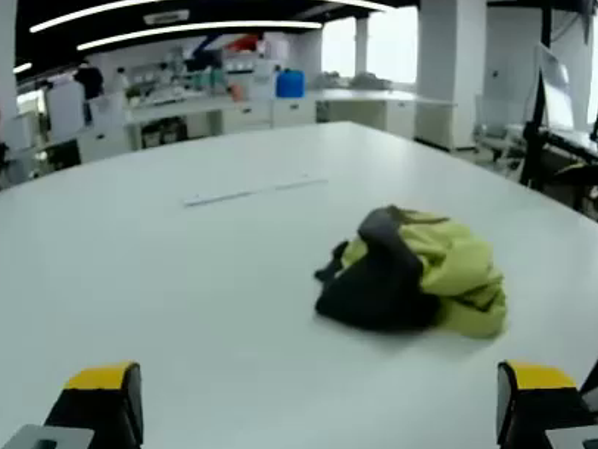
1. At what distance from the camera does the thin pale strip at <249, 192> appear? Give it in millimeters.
Approximately 591 mm
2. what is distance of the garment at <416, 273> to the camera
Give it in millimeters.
Approximately 268 mm
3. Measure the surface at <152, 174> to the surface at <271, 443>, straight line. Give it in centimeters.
Approximately 71.8 cm
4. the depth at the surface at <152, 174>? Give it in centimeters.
Approximately 73.6 cm
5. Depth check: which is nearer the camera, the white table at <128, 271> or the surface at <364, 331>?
The surface at <364, 331>
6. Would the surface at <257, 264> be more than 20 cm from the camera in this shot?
Yes
